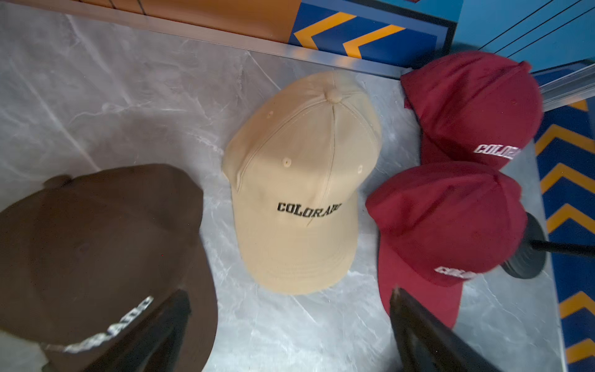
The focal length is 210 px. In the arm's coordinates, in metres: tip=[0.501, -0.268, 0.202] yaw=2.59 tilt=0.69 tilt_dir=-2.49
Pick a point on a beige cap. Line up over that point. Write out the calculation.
Beige cap: pixel (300, 157)
Where the gripper would land: (251, 249)
Offset right in the image ≈ 0.034 m
Offset up in the image ≈ 0.089 m
Image right, in the arm's axes = (cos(yaw), sin(yaw)) = (cos(2.59), sin(2.59)) = (-0.852, 0.524)
Image up, in the arm's axes = (-sin(yaw), cos(yaw)) = (-0.524, -0.852)
Move = offset right × image right + offset up × image up = 0.034 × (-0.852, 0.524) + 0.089 × (-0.524, -0.852) = (-0.076, -0.058) m
Target = tip + move = (0.501, -0.268) + (-0.076, -0.058) = (0.425, -0.326) m
Distance to move = √((-0.076)² + (-0.058)²) = 0.096 m
Lined up to begin with (within 0.02 m)? 0.096 ≥ 0.02, so no
